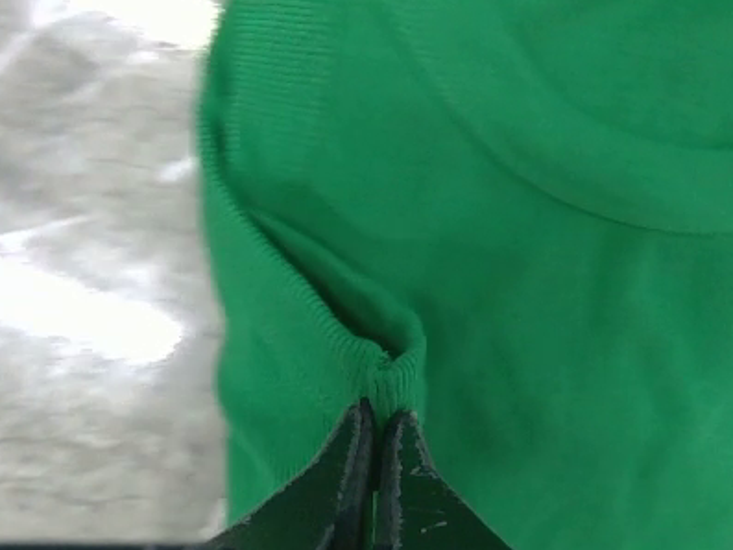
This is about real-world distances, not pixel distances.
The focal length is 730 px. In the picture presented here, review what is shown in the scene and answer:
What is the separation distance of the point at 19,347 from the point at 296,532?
14.0cm

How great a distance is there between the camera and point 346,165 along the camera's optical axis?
0.19 m

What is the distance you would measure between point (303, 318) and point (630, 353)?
0.10 m

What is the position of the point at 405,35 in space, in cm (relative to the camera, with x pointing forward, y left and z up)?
(18.2, -1.0, 5.8)

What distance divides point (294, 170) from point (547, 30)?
74 millimetres

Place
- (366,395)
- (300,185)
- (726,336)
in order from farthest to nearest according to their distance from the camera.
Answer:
(726,336)
(300,185)
(366,395)

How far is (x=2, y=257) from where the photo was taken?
190mm

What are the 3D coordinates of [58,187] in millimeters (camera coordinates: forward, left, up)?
(188, 77, 21)

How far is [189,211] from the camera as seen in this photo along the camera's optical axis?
0.630 feet

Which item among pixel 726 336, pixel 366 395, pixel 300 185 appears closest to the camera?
pixel 366 395

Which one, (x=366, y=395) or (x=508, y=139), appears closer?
(x=366, y=395)

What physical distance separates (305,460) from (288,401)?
0.01 metres

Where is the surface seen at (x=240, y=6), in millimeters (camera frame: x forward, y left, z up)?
(178, 29, 63)

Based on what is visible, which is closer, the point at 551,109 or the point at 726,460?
the point at 551,109

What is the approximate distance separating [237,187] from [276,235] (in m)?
0.01

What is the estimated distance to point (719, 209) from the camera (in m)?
0.20

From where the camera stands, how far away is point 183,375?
0.658ft

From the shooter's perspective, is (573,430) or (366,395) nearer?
(366,395)

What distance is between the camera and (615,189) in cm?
19.5

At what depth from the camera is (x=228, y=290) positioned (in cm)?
18.9

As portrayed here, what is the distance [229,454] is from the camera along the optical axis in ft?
0.65

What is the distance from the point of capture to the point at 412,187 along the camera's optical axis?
7.56 inches

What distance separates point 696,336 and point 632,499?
0.181 ft
